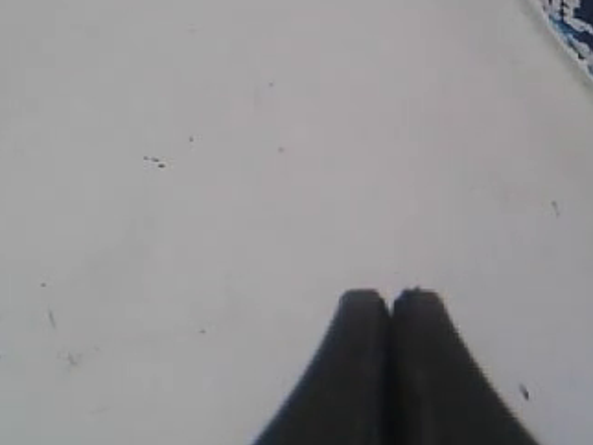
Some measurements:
* **lens-to-flat off-white table at (69, 83) distance:** 347 millimeters
* **lens-to-spot at (363, 201) distance:** 315 millimeters
* **lens-to-spot at (584, 203) distance:** 319 millimeters
* **lens-to-spot at (452, 440) distance:** 82 millimeters
* **lens-to-spot at (76, 216) distance:** 305 millimeters
